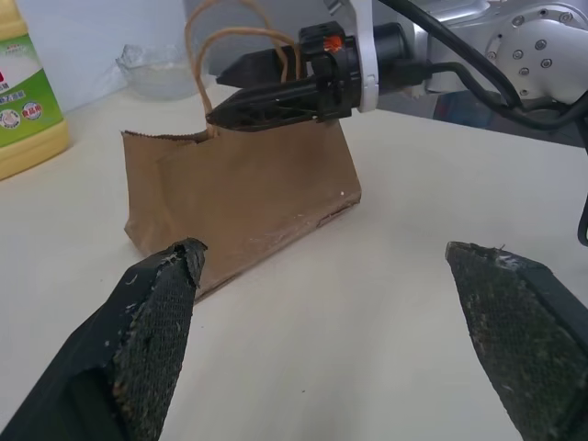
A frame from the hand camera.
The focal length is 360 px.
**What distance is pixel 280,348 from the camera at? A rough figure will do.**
26 centimeters

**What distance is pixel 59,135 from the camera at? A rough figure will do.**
49 centimeters

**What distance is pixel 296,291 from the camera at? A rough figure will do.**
30 centimeters

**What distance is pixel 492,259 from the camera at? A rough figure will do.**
8 centimeters

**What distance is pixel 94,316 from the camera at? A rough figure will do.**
7 centimeters

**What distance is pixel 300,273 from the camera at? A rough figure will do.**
32 centimeters

